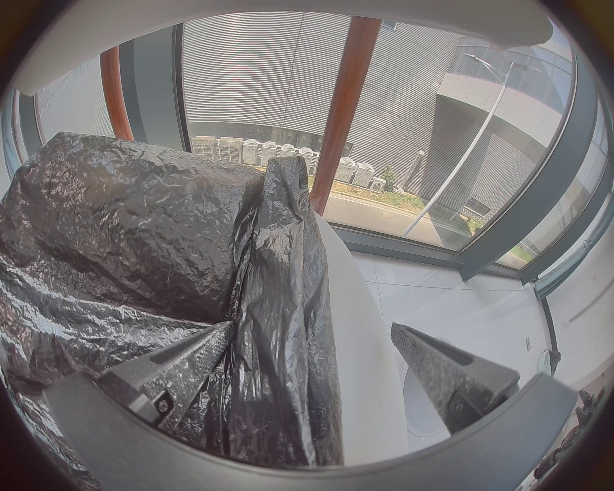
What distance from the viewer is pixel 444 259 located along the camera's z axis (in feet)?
2.396

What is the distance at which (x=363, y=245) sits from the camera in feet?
2.209

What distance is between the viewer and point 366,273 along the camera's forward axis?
0.640m

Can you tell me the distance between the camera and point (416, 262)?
737 millimetres
